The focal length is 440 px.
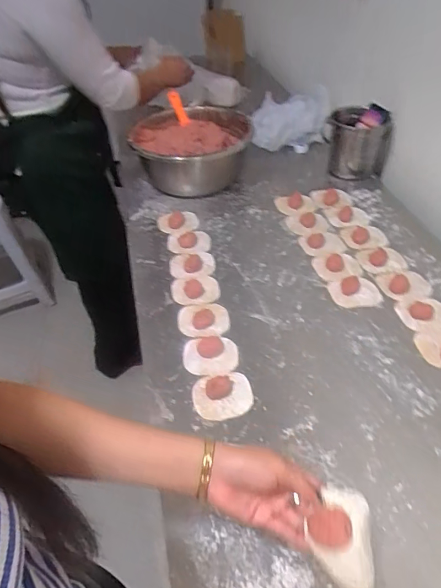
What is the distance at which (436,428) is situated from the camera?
1.904 feet

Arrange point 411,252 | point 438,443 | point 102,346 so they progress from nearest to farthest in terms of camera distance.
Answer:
point 438,443
point 411,252
point 102,346

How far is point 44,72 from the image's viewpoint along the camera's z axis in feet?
3.155

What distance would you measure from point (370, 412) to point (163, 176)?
2.267 ft

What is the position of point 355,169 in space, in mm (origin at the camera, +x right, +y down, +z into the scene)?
(329, -304, 1078)

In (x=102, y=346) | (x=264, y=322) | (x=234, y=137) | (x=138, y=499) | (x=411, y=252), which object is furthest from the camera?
(x=102, y=346)

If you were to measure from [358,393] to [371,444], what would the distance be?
7.4 centimetres

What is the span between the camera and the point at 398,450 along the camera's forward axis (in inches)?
22.09

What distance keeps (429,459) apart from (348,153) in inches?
29.17

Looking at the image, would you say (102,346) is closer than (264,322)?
No

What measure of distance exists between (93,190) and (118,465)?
33.99 inches

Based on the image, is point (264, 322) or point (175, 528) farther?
point (264, 322)

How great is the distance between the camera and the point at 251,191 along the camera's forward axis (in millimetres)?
1053

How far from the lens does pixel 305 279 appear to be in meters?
0.800

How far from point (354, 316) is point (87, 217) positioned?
73.2cm

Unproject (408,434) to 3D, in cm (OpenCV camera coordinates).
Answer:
(24.4, 18.3, 57.5)

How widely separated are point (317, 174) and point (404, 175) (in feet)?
0.733

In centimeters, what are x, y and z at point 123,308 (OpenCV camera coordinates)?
(-28.4, 4.1, 129.2)

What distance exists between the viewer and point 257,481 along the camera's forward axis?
40.3 cm

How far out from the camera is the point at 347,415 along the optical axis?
59.6 cm

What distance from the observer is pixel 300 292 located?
0.782 metres

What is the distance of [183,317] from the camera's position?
2.471ft
